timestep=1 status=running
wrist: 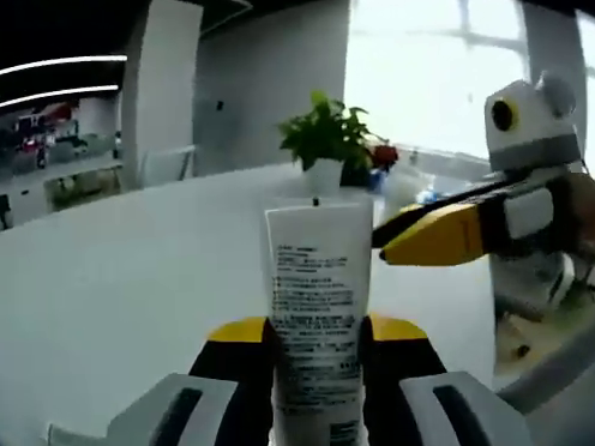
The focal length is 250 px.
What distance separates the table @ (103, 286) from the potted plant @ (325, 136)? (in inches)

31.8 inches

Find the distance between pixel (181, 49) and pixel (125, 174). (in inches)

59.6 inches

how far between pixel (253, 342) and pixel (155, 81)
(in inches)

109.9 inches

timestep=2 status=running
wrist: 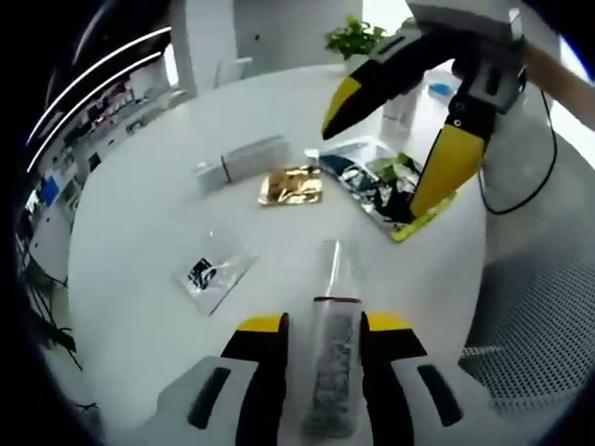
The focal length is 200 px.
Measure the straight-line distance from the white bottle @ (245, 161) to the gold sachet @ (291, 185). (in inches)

2.5 inches

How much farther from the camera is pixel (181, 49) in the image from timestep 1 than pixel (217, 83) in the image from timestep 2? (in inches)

49.1 inches

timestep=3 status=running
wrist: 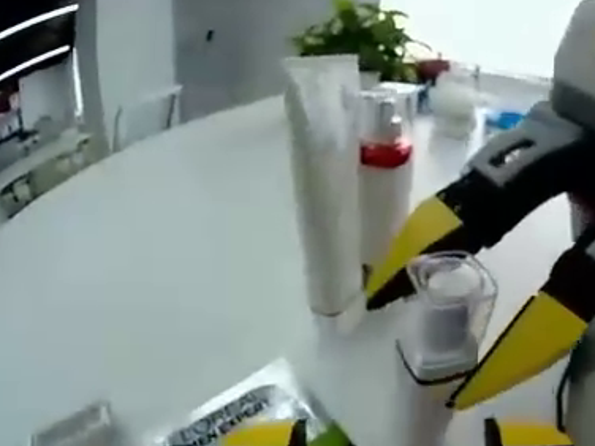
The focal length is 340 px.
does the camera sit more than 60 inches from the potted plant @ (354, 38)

no

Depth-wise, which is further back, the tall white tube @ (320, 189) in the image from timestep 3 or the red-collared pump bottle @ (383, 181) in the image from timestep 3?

the red-collared pump bottle

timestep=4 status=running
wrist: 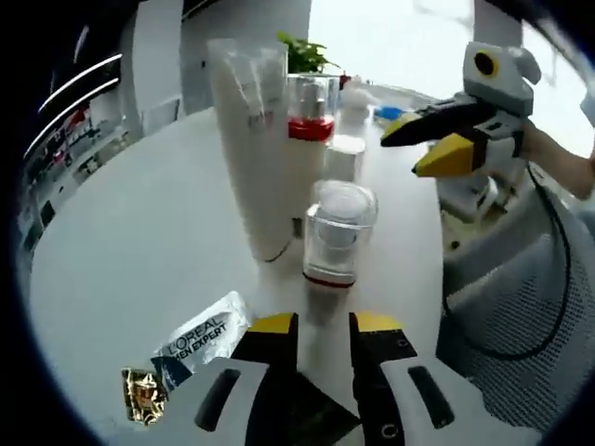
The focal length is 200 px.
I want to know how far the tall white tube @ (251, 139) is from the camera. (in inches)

3.4 inches

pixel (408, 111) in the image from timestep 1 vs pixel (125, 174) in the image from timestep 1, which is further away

pixel (125, 174) in the image from timestep 1

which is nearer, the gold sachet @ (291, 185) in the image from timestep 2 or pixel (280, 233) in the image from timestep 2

pixel (280, 233) in the image from timestep 2

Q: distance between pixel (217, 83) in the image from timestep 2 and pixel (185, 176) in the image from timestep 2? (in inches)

41.2 inches

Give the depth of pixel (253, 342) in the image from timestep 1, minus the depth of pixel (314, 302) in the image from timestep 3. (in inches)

-5.0 inches

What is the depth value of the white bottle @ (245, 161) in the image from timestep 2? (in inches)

8.1 inches

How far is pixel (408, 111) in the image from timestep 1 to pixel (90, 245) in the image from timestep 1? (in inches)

90.5 inches

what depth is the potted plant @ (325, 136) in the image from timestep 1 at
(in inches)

34.2 inches

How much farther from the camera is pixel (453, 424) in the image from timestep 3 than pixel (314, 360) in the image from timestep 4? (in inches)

1.0 inches

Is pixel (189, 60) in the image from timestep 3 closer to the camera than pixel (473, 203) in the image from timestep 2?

no

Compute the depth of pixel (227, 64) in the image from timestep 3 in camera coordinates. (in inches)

111.0 inches

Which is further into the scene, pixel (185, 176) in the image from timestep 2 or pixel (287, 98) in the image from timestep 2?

pixel (287, 98) in the image from timestep 2

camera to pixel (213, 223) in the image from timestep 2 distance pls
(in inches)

6.8 inches

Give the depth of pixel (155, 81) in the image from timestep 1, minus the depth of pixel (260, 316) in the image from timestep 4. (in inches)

72.1 inches

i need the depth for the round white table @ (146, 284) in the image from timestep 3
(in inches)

12.9 inches

